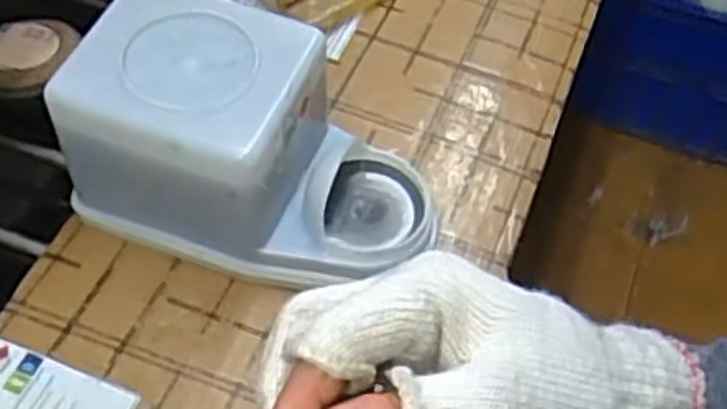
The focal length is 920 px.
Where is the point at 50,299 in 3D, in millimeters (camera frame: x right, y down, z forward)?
(-163, 49, 488)

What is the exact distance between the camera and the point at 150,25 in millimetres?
464

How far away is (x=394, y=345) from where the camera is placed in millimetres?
283

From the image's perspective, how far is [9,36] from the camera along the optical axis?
58.4 centimetres

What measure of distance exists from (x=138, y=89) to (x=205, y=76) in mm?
33

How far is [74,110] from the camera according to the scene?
0.433m

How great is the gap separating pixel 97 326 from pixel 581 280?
45.33 inches

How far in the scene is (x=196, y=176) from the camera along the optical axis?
0.440 metres

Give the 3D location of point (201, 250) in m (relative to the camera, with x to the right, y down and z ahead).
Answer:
(-0.086, 0.024, 0.490)

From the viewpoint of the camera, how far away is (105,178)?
0.475 meters

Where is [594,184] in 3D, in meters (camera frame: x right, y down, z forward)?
(0.402, -0.034, 1.569)

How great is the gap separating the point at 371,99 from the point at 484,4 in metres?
0.123

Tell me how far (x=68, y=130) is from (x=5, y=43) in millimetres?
167

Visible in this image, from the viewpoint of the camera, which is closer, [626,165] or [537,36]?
[537,36]

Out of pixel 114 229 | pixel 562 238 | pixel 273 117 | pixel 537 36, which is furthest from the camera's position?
pixel 562 238

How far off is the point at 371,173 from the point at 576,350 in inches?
9.52

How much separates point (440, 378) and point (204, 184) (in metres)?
0.205

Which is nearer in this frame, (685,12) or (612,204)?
(685,12)

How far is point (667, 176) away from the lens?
1593 mm

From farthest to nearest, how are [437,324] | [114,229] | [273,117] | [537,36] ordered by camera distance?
1. [537,36]
2. [114,229]
3. [273,117]
4. [437,324]

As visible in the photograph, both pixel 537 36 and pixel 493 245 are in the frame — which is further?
pixel 537 36

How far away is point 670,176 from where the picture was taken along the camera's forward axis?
1594mm

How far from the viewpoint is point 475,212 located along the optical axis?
53.6 centimetres
